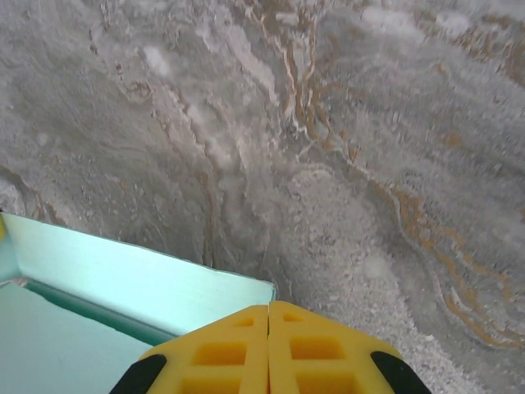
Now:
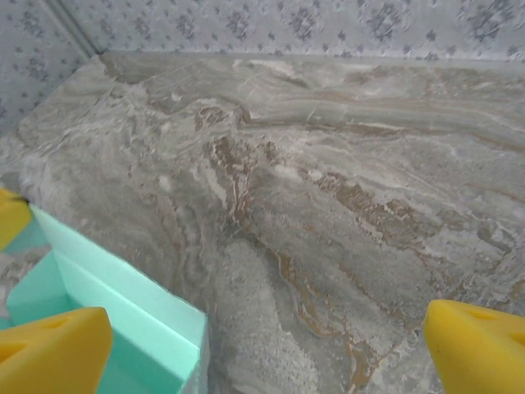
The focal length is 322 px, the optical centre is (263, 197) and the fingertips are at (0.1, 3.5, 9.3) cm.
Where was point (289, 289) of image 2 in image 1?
[423, 258]
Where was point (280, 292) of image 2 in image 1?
[406, 265]
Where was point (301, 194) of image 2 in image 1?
[426, 68]
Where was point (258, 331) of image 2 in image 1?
[373, 331]
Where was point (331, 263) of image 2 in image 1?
[505, 211]
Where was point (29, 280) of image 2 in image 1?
out of view
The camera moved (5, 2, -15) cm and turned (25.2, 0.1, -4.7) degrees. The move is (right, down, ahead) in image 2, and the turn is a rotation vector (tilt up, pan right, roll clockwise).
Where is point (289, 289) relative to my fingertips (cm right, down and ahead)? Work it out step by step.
Match in image 1: (423, 258)
Lens distortion: small
Without the rotation = (423, 258) rotated by (-25.2, -0.1, 4.7) degrees = (445, 448)
Disparity in y = 448 - 289 = 159 px
Pixels from centre = 448 - 197 = 251 px
Depth = (focal length · move down - pixels from centre · move ahead) / disparity = (322 · 2 - 251 · (-15)) / 159 = (644 - (-3765)) / 159 = 4409 / 159 = 27.7 cm
Right of the camera = (x - centre x) · depth / focal length = (289 - 263) · 27.7 / 322 = 2.2 cm
Down from the camera = (y - centre y) · depth / focal length = (289 - 197) · 27.7 / 322 = 7.9 cm
From the fingertips = (right, down, depth) - fingertips = (2.2, 7.9, 27.7) - (0.1, 3.5, 9.3) = (2.1, 4.4, 18.4) cm
Between the fingers? no
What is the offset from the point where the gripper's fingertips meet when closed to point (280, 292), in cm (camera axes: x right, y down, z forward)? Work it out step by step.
Match in image 1: (406, 265)
Lens distortion: small
Without the rotation = (406, 265) rotated by (-25.2, -0.1, 4.7) degrees = (425, 456)
Disparity in y = 456 - 292 = 164 px
Pixels from centre = 456 - 197 = 259 px
Depth = (focal length · move down - pixels from centre · move ahead) / disparity = (322 · 2 - 259 · (-15)) / 164 = (644 - (-3885)) / 164 = 4529 / 164 = 27.6 cm
Right of the camera = (x - centre x) · depth / focal length = (280 - 263) · 27.6 / 322 = 1.5 cm
Down from the camera = (y - centre y) · depth / focal length = (292 - 197) · 27.6 / 322 = 8.1 cm
From the fingertips = (right, down, depth) - fingertips = (1.5, 8.1, 27.6) - (0.1, 3.5, 9.3) = (1.4, 4.6, 18.3) cm
Between the fingers? no
